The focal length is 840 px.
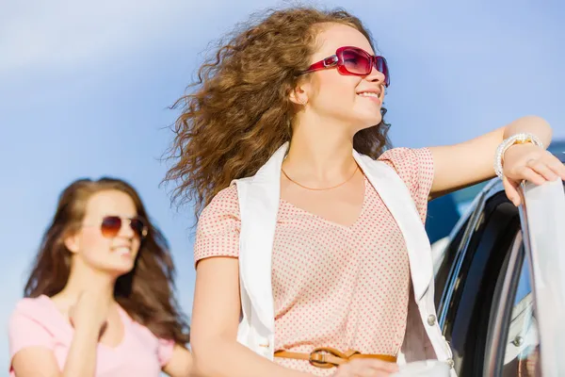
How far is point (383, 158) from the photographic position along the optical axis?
2.56 meters

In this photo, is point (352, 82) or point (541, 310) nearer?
point (541, 310)

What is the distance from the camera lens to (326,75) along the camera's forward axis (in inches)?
97.7

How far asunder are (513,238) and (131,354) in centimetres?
113

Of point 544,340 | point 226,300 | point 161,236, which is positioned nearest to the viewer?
point 544,340

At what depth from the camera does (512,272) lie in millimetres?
2363

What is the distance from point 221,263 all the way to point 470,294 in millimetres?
808

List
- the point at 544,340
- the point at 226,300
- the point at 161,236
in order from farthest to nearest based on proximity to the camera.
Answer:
the point at 161,236 > the point at 226,300 > the point at 544,340

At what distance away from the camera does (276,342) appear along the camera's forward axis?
218 cm

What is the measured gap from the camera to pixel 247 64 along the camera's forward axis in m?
2.71

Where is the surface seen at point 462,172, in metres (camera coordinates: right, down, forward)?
(0.51, -0.05, 2.40)

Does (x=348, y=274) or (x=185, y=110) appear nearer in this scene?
(x=348, y=274)

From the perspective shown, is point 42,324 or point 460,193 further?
point 460,193

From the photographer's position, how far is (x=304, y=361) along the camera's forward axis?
7.05 ft

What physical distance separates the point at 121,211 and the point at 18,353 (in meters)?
0.52

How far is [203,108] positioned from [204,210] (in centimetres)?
53

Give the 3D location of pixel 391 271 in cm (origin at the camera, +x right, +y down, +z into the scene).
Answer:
(29, 22, 223)

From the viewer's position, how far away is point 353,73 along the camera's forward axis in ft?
7.89

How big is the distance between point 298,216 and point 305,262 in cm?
18

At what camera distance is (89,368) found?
7.44ft

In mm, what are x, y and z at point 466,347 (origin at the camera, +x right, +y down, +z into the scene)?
(547, 472, 2512)

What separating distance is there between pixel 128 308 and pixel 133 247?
190 millimetres

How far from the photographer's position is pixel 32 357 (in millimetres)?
2311
